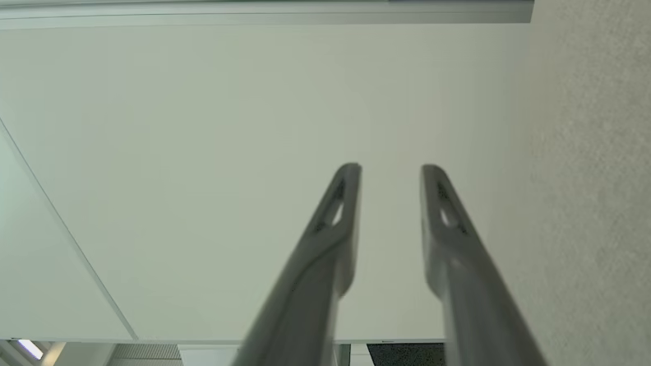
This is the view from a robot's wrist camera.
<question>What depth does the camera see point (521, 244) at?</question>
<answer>34.1 centimeters</answer>
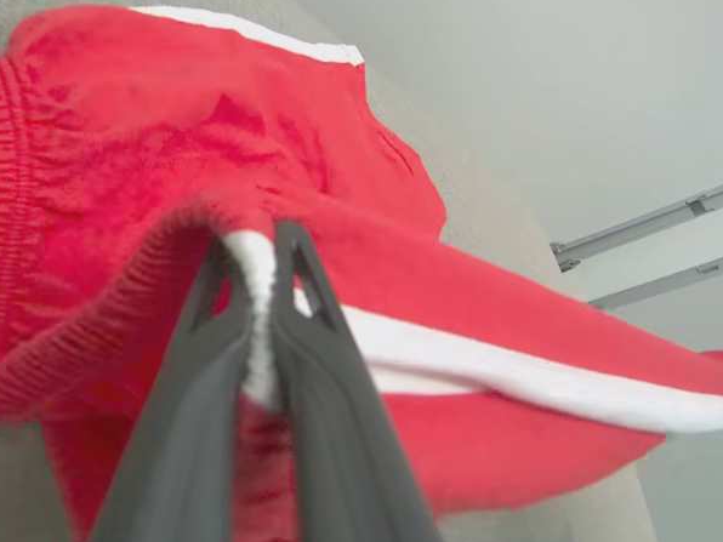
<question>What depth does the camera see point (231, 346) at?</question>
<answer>7.6 centimeters</answer>
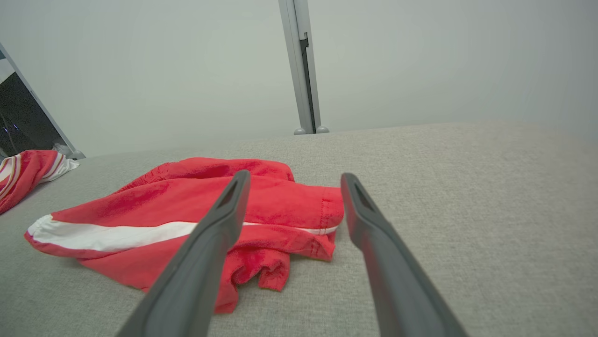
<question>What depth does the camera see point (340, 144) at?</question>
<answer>35.8 centimeters</answer>
